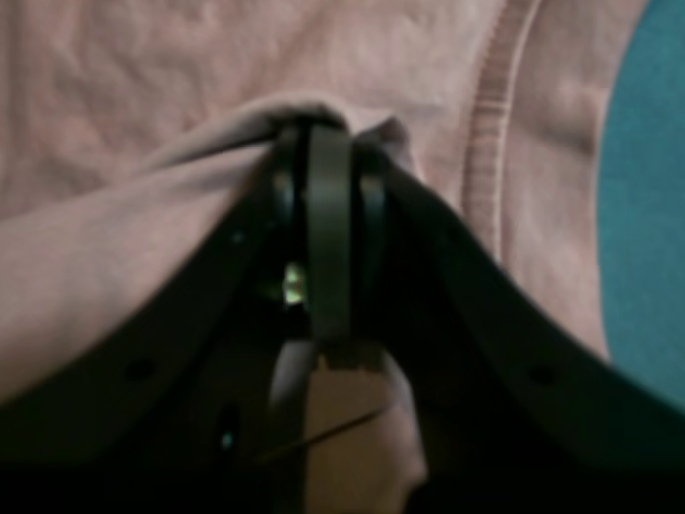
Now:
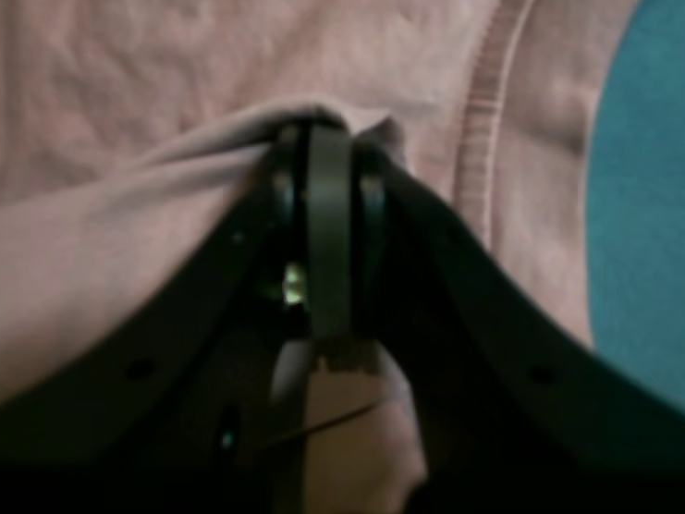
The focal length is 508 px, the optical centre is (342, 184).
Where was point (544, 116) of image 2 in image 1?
[553, 118]
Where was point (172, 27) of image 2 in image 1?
[176, 30]
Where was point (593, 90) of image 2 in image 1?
[602, 91]
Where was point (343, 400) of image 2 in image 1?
[352, 407]
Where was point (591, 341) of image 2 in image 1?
[604, 344]
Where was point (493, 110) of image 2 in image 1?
[501, 111]
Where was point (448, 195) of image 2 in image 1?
[456, 197]
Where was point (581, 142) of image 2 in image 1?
[591, 144]
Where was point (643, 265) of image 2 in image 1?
[655, 267]
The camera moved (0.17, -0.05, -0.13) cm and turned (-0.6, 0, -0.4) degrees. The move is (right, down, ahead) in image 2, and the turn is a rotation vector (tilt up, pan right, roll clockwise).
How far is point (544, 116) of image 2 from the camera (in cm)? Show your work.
Same point in image 1: (553, 118)
Lens distortion: small
With the camera's turn undone = (553, 118) rotated by (0.6, 0, 0.4) degrees = (554, 114)
Parallax in x = 554 - 544 = 10 px
Pixels from centre = 554 - 342 = 212 px
Depth = (focal length × move right - pixels from centre × move ahead) / parallax = (508 × 0.17 - 212 × (-0.13)) / 10 = (86.36 - (-27.56)) / 10 = 113.92 / 10 = 11.4 cm
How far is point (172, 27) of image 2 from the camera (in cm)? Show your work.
Same point in image 1: (176, 30)
Lens distortion: small
With the camera's turn undone = (176, 30) rotated by (0.6, 0, 0.4) degrees = (177, 23)
Parallax in x = 177 - 172 = 5 px, too small to triangulate
Estimated depth ≈ 14.0 cm
